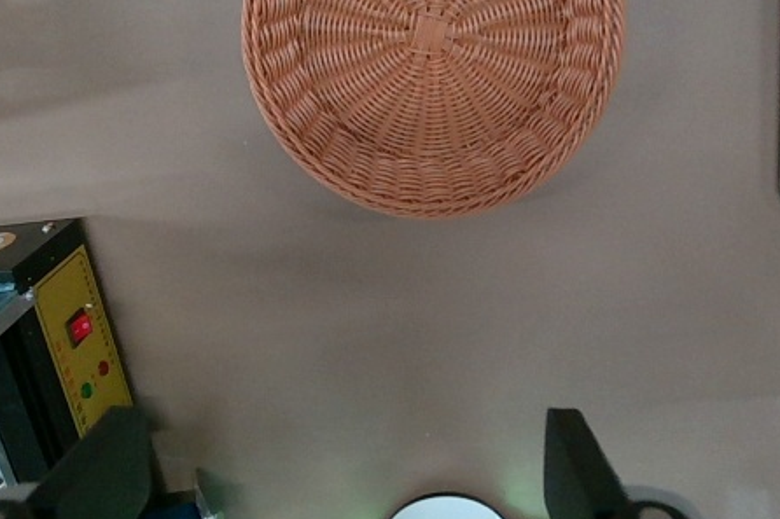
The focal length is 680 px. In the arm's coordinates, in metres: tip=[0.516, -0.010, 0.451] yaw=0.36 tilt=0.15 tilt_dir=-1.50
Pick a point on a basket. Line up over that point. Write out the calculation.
Basket: at (434, 18)
Going straight down, the gripper lands at: (406, 103)
Error right in the image ~ 0.023 m
Error up in the image ~ 0.070 m
Image right, in the arm's axes = (cos(yaw), sin(yaw)) = (cos(0.36), sin(0.36)) = (0.936, 0.352)
Image up, in the arm's axes = (-sin(yaw), cos(yaw)) = (-0.352, 0.936)
Move = error right * image right + error up * image up = 0.023 * (0.936, 0.352) + 0.070 * (-0.352, 0.936) = (-0.003, 0.074) m
Goal = tip + move = (0.516, -0.010) + (-0.003, 0.074) = (0.513, 0.064) m
Length of the move = sqrt((-0.003)**2 + 0.074**2) = 0.074 m
Lined up before moving (within 0.02 m)? 0.074 >= 0.02, so no
